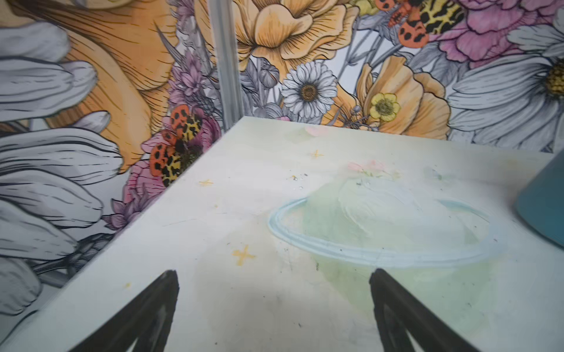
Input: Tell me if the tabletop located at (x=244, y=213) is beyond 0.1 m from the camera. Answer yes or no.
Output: yes
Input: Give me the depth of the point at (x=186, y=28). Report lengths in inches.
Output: The point at (x=186, y=28) sits about 13.9 in away.
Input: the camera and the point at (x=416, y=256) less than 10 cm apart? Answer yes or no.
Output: no
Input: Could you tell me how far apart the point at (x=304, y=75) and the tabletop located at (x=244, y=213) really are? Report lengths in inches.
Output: I'd say 13.2 in.
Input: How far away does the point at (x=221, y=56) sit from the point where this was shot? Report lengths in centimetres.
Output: Around 44.5 cm.
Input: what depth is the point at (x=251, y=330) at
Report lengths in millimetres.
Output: Approximately 163 mm.
